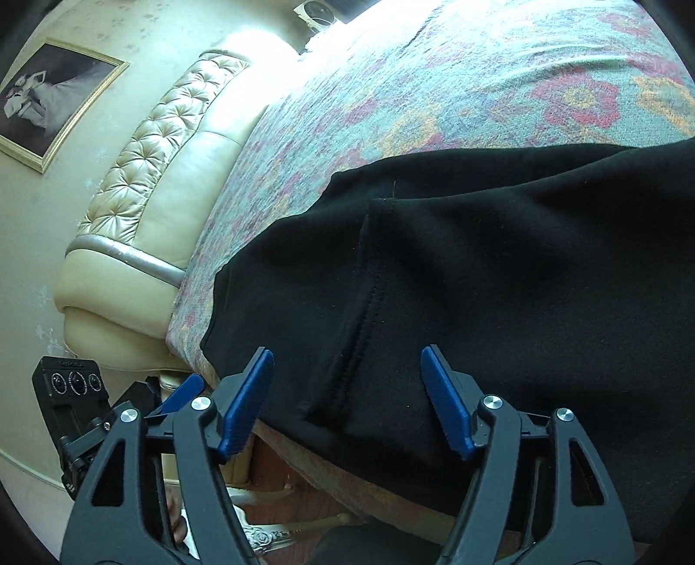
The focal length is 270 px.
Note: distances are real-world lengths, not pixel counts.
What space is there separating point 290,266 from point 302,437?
0.503 feet

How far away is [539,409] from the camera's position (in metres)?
0.078

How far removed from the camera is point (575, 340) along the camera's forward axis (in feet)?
0.249

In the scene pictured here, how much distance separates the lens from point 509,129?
15.0 centimetres

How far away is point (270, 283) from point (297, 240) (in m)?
0.058

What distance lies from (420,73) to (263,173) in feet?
1.482

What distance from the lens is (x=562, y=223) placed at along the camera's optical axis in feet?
0.293

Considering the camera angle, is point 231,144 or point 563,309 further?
point 231,144

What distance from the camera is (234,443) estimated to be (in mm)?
64

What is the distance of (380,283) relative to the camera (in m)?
0.154

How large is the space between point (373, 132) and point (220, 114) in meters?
1.144

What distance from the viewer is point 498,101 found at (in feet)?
0.530

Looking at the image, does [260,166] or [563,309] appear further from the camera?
[260,166]

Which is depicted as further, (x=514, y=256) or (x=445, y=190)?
(x=445, y=190)

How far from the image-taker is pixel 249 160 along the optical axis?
81.6cm

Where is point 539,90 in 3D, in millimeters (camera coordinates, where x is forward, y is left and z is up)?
(132, -156, 156)

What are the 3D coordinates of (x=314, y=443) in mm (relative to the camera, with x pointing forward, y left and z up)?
(159, 23, -112)

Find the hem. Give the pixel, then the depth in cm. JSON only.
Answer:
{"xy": [369, 278], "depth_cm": 16.0}
